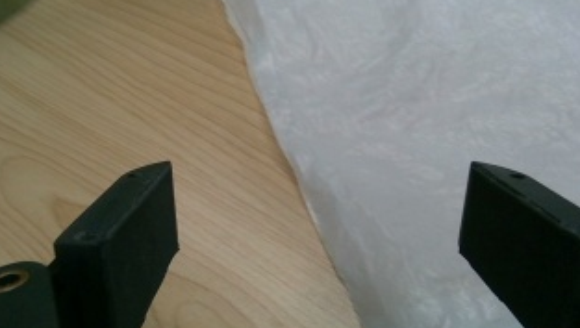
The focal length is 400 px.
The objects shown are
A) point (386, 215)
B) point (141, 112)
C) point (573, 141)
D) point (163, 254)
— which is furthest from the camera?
point (141, 112)

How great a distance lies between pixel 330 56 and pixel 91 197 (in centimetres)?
14.5

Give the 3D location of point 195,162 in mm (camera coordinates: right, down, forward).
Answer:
(-43, -1, 182)

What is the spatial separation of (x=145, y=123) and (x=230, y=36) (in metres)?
0.09

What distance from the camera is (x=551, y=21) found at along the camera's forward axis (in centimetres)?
24.4

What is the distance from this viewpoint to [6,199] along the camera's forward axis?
0.17m

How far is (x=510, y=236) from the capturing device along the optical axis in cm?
8.2

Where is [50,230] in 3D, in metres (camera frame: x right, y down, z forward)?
(-0.096, 0.027, 0.160)

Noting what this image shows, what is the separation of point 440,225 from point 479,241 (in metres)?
0.06

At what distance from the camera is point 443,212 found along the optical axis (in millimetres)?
157

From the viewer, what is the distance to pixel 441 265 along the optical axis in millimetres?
142

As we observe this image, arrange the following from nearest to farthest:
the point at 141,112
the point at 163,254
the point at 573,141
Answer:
1. the point at 163,254
2. the point at 573,141
3. the point at 141,112

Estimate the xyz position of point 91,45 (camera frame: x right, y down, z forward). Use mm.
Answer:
(-124, -74, 249)

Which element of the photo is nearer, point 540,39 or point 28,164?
point 28,164

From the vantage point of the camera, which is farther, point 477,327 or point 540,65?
point 540,65

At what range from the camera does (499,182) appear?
8.8 cm

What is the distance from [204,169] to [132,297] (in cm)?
10.8

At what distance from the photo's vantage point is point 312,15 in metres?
0.26

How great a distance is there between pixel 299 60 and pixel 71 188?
0.435 feet

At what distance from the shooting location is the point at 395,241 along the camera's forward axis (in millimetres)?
149

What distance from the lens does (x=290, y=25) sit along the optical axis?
0.25 meters

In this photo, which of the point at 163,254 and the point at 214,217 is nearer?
the point at 163,254
